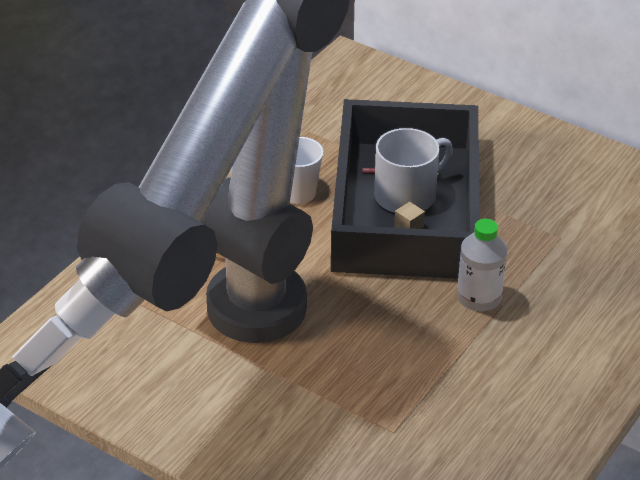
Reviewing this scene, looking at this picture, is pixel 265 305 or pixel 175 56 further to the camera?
pixel 175 56

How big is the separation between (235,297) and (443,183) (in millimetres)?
418

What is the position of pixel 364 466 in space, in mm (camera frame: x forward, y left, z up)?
(1915, -54, -275)

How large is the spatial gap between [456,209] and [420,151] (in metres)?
0.099

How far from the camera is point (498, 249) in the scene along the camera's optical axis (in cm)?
206.4

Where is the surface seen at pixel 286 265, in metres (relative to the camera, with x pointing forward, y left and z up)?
(2.013, 0.043, -0.033)

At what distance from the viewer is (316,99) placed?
8.123 feet

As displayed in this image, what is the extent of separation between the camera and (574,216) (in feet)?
7.443

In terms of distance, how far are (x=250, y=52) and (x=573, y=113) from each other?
2.884 feet

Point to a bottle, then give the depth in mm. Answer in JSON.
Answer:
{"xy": [482, 267], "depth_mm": 2065}

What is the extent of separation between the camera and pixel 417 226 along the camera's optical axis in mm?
2228

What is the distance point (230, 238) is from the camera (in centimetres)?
198.3

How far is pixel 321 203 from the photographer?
2.284m

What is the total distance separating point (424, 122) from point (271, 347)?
0.480 meters

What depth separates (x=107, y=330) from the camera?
6.846 ft

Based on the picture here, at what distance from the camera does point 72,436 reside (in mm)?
2870

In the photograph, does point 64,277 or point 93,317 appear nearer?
point 93,317

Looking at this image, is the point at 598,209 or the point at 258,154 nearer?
the point at 258,154
